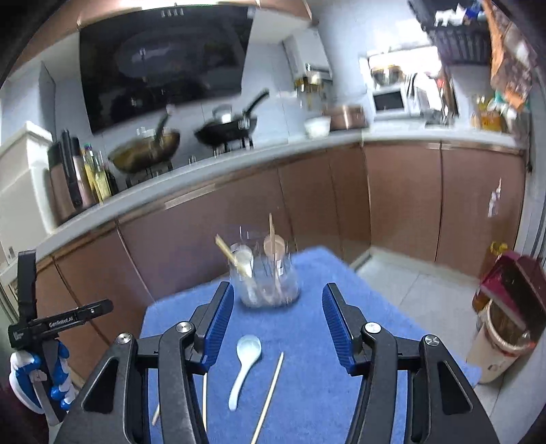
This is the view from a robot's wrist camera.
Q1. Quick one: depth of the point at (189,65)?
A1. I'd estimate 27.7 inches.

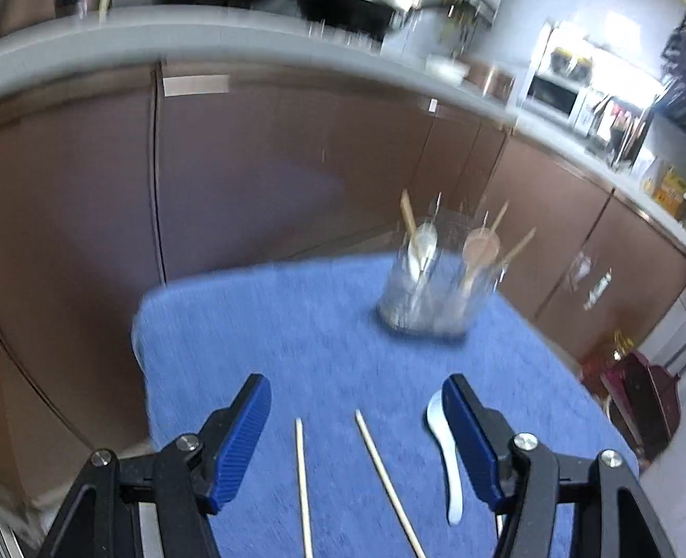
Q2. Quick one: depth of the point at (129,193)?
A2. I'd estimate 11.2 inches.

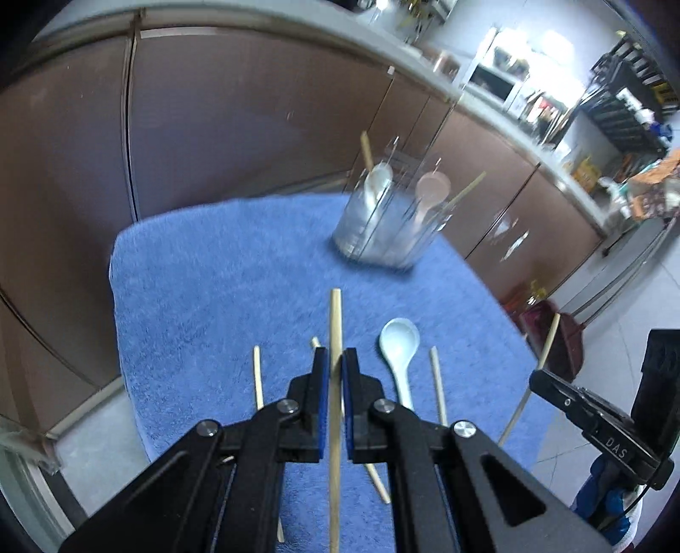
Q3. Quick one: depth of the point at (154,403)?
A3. I'd estimate 7.0 inches.

